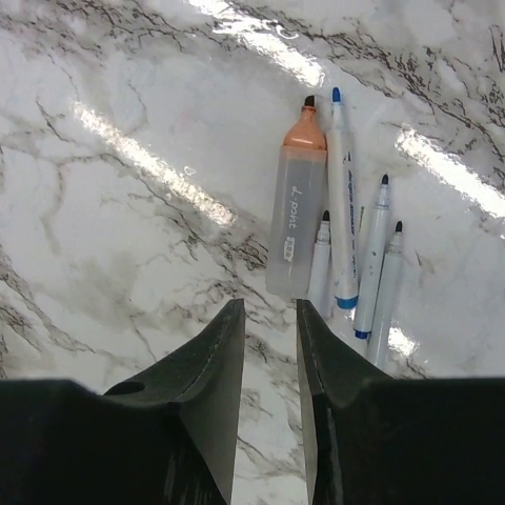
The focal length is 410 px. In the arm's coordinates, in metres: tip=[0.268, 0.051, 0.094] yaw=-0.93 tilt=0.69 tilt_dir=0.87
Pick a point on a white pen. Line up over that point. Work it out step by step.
White pen: pixel (371, 267)
Going straight down, the gripper lands at: (300, 265)
Error right in the image ≈ 0.036 m
Error up in the image ≈ -0.002 m
Image right, in the arm's axes = (cos(yaw), sin(yaw)) = (cos(-0.93), sin(-0.93)) = (0.598, -0.802)
Image up, in the arm's axes = (-sin(yaw), cos(yaw)) = (0.802, 0.598)
Move = error right × image right + error up × image up = 0.036 × (0.598, -0.802) + (-0.002) × (0.802, 0.598) = (0.020, -0.030) m
Goal = tip + move = (0.268, 0.051) + (0.020, -0.030) = (0.288, 0.021) m
Distance to move = √(0.020² + (-0.030)²) = 0.036 m
Lined up to begin with (within 0.02 m)? 0.036 ≥ 0.02, so no
